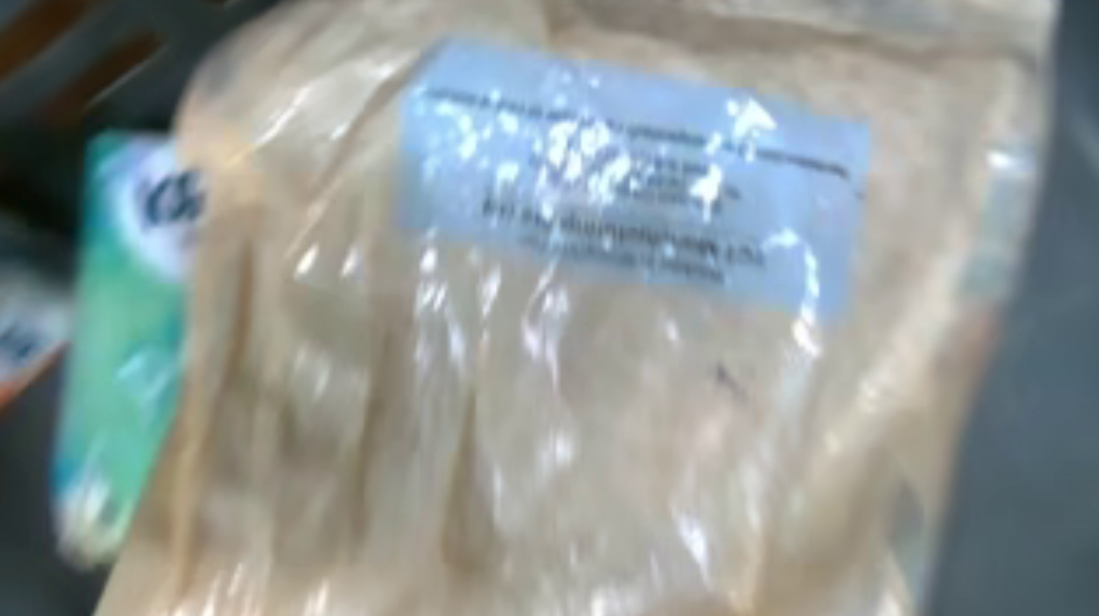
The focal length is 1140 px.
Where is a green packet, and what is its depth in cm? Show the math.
Position in the image: (141, 190)
Edge pixels: (104, 560), (150, 135)
Apparent size = √((150 - 104)² + (560 - 135)²) = 427 px
Physical size ≈ 7.3 cm
Depth = focal length · physical size / apparent size = 1140 · 7.3 / 427 = 19.5 cm
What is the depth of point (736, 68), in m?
0.182
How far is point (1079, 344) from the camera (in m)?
0.215
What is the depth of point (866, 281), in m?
0.186
